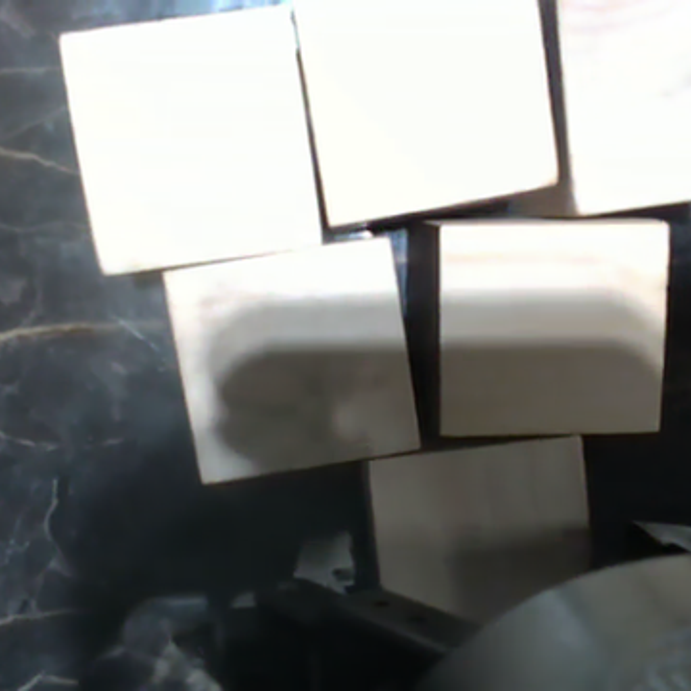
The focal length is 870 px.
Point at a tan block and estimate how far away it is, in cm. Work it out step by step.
Position in the image: (425, 68)
Endpoints: (311, 115), (545, 80)
Size in pixels = √((545 - 311)² + (115 - 80)²) = 237 px
Real size ≈ 4.9 cm
Depth = focal length · real size / size in pixels = 870 · 4.9 / 237 = 18.0 cm
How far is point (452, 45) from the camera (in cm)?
18.1
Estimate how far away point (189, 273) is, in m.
0.19
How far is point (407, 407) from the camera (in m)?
0.19
